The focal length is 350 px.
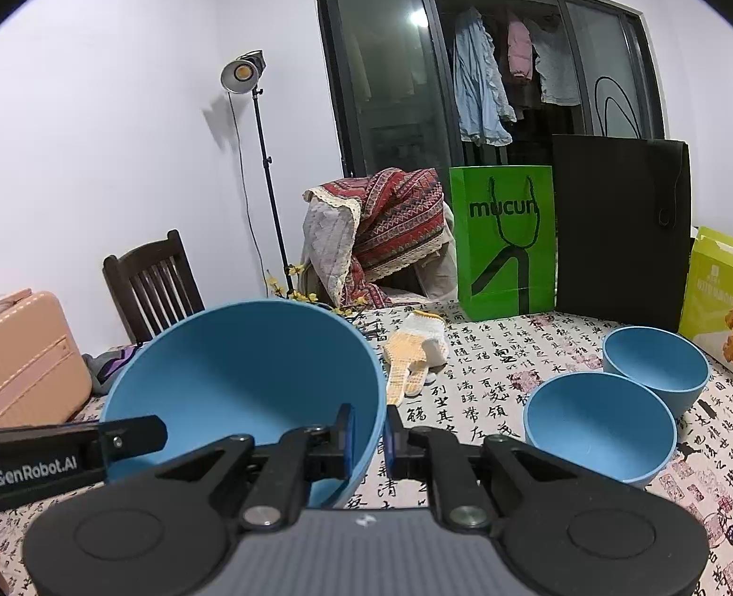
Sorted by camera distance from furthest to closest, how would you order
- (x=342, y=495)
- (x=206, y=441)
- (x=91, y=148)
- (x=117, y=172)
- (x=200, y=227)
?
(x=200, y=227) > (x=117, y=172) > (x=91, y=148) > (x=206, y=441) > (x=342, y=495)

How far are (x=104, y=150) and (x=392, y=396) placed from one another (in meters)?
1.113

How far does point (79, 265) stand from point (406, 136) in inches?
72.07

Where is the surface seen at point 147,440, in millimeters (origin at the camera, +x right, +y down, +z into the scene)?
(-105, 65, 134)

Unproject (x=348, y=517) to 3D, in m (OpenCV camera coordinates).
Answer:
(-0.003, 0.038, 0.052)

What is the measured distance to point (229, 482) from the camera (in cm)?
6.6

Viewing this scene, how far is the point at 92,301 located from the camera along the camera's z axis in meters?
0.749

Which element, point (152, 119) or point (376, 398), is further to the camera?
point (152, 119)

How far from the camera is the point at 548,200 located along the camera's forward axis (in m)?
0.546

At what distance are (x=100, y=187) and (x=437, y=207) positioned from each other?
109.6cm

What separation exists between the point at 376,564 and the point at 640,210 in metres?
0.641

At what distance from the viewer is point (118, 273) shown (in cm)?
81.9

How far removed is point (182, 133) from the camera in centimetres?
129.6

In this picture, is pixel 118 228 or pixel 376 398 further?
pixel 118 228

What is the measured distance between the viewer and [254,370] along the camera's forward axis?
20.7cm

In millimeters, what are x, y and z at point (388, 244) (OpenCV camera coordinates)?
(72, -177, 1152)

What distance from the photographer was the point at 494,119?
2301mm

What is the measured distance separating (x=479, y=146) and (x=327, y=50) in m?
1.384

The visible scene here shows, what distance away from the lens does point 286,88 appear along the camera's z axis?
1658 millimetres

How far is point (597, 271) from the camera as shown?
21.03 inches

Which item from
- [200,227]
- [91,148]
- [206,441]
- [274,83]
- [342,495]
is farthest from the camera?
[274,83]

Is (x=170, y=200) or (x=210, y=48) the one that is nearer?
(x=170, y=200)

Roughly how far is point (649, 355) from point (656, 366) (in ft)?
0.062
